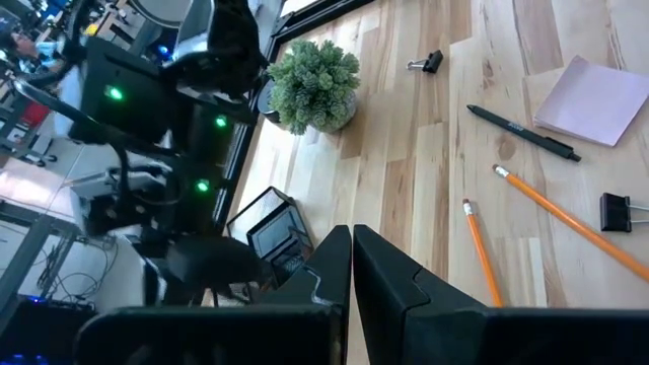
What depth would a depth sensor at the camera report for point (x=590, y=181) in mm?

316mm

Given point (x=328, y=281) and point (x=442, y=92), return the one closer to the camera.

point (x=328, y=281)

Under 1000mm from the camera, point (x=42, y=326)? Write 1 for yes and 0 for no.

0

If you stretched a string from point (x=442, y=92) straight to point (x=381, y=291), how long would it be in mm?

451mm

